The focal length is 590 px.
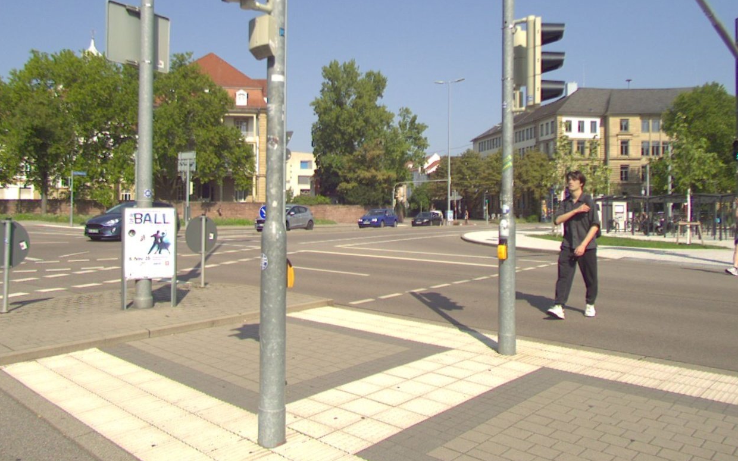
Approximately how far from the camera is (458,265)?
1427 cm

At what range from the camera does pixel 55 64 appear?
62.5 meters

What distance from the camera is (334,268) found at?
13.4 meters

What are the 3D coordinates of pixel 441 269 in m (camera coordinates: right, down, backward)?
(1.57, 0.82, -13.43)

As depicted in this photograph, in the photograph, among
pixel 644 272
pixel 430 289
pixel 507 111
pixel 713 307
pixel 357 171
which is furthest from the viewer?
pixel 357 171

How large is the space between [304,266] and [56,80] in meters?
63.4

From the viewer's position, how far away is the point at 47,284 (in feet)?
34.7

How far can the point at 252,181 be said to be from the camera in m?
78.4

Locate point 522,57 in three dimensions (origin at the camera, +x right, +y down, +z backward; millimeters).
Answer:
(1522, -1680, -5995)

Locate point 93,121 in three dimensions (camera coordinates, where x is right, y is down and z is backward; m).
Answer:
(-32.34, -12.34, -66.55)

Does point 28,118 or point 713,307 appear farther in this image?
point 28,118

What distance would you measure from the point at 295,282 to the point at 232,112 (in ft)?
201

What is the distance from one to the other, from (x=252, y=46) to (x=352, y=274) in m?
9.19

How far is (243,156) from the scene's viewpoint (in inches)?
2678

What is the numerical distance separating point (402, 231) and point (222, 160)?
39.9m

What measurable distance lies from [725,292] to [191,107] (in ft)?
195

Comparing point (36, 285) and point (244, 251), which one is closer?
point (36, 285)

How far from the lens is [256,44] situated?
3.43 meters

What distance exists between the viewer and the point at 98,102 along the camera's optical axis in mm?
68909

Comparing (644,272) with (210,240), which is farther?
(644,272)

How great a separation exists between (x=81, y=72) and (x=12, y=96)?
823cm

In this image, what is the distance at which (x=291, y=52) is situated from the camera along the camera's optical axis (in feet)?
11.6

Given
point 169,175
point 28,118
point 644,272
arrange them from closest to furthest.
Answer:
point 644,272
point 28,118
point 169,175
